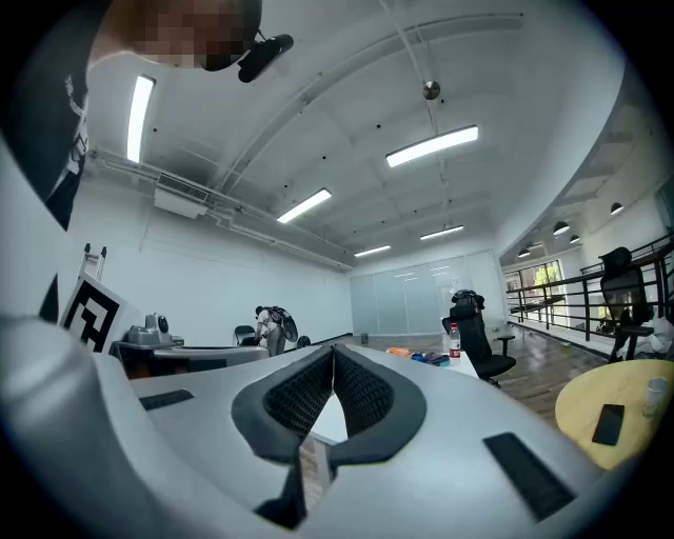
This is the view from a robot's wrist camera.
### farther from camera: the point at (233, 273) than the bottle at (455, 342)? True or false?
true

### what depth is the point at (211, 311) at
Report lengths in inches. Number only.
108.5

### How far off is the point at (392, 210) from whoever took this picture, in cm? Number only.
452.7

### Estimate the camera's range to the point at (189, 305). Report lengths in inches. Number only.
95.9

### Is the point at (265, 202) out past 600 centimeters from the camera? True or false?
false

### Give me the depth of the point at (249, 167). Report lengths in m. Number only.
2.640

